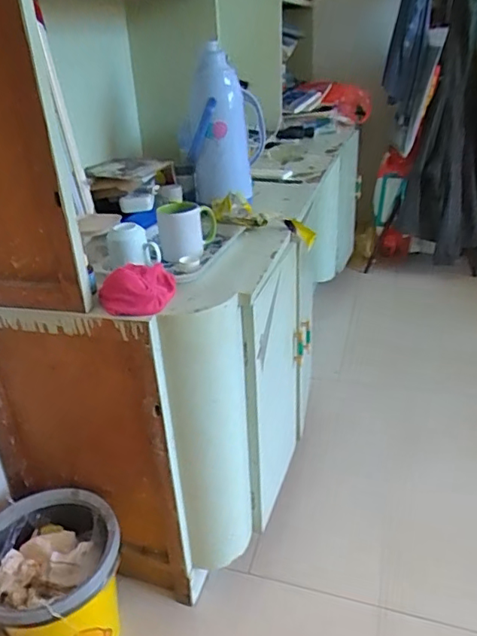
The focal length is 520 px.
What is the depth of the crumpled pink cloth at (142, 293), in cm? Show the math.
Edge pixels: (98, 290), (175, 289)
Actual span ≈ 12.7 cm
Apparent span = √((175 - 98)² + (290 - 289)²) = 77 px
Depth = focal length × actual span / apparent span = 520 × 12.7 / 77 = 85.8 cm
